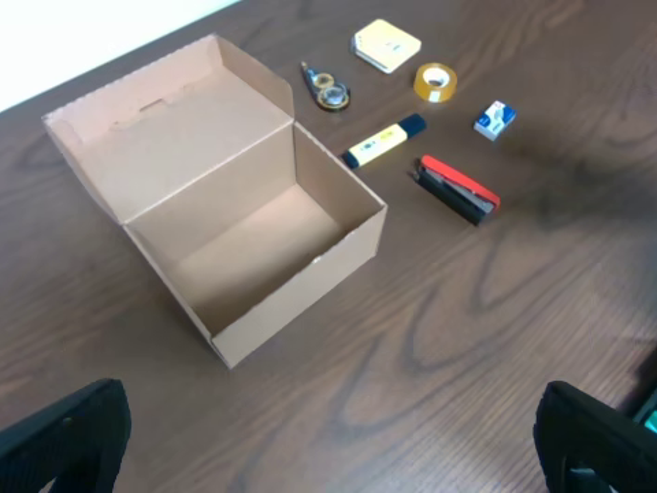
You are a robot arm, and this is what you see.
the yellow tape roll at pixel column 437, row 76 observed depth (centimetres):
60
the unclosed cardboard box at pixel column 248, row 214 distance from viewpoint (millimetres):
504
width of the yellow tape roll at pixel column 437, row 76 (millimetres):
54
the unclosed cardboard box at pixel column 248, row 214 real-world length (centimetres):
30
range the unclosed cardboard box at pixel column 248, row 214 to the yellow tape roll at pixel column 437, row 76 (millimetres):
325
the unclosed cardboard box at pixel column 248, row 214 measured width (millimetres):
191
